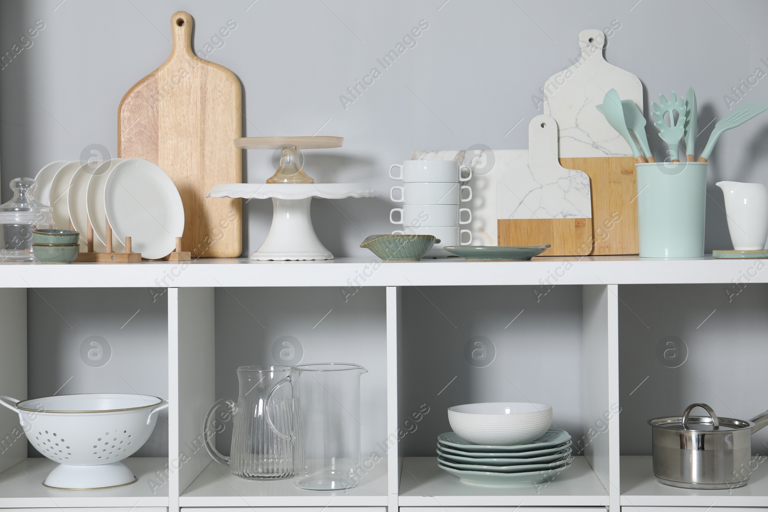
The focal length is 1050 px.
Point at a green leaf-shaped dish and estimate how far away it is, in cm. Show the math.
Position in the image: (496, 253)
Edge pixels: (445, 249), (546, 249)
Apparent size = 546 - 445 = 101 px
Physical size ≈ 16.4 cm
Distance from the camera = focal length * physical size / apparent size = 1050 * 16.4 / 101 = 170.5 cm
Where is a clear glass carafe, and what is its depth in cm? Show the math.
Position in the image: (326, 424)
Edge pixels: (321, 363), (329, 489)
Apparent size = sqrt((329 - 321)^2 + (489 - 363)^2) = 126 px
Physical size ≈ 20.1 cm
Distance from the camera = focal length * physical size / apparent size = 1050 * 20.1 / 126 = 167.5 cm
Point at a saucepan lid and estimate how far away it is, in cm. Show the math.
Position in the image: (701, 422)
Edge pixels: (650, 420), (754, 423)
Apparent size = sqrt((754 - 650)^2 + (423 - 420)^2) = 104 px
Physical size ≈ 18.1 cm
Distance from the camera = focal length * physical size / apparent size = 1050 * 18.1 / 104 = 182.7 cm
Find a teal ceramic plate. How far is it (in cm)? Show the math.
Position in the image: (532, 445)
Edge pixels: (441, 444), (569, 439)
Apparent size = sqrt((569 - 441)^2 + (444 - 439)^2) = 128 px
Physical size ≈ 21.2 cm
Distance from the camera = focal length * physical size / apparent size = 1050 * 21.2 / 128 = 173.9 cm
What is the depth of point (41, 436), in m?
1.705
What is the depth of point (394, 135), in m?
1.964
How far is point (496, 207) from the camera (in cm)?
192.1
